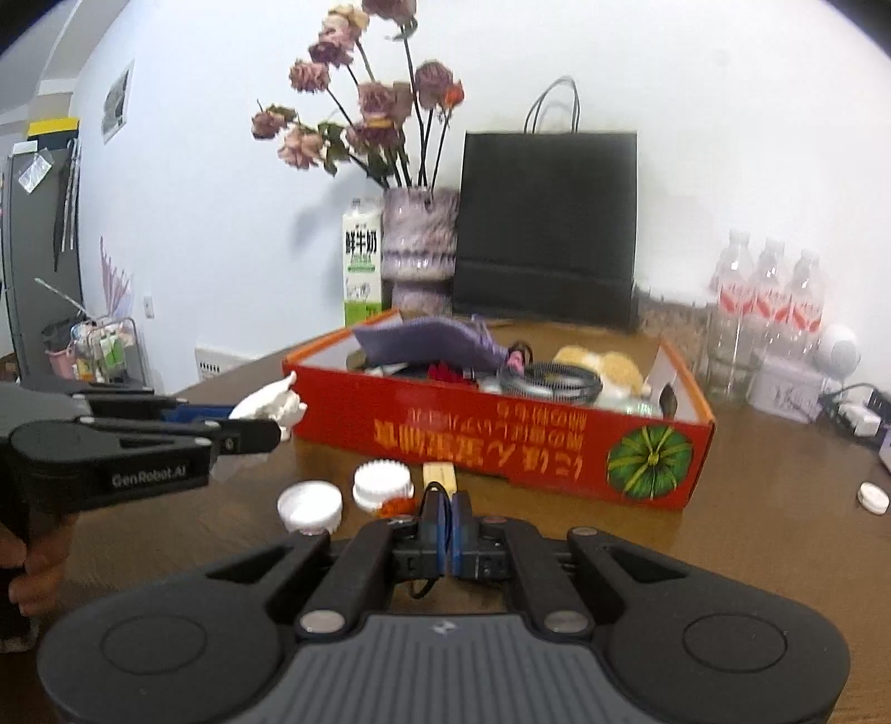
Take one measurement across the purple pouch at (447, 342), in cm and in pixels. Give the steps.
True size ≈ 13.2 cm
Endpoints: (356, 338), (500, 345)
Size in pixels = √((500 - 356)² + (345 - 338)²) = 144 px
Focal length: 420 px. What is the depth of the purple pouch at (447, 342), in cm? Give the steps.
Depth = focal length × true size / size in pixels = 420 × 13.2 / 144 = 38.5 cm
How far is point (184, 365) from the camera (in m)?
1.304
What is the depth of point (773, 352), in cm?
44.1
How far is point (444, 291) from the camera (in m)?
0.651
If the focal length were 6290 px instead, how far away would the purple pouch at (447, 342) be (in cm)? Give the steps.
Depth = focal length × true size / size in pixels = 6290 × 13.2 / 144 = 576.6 cm
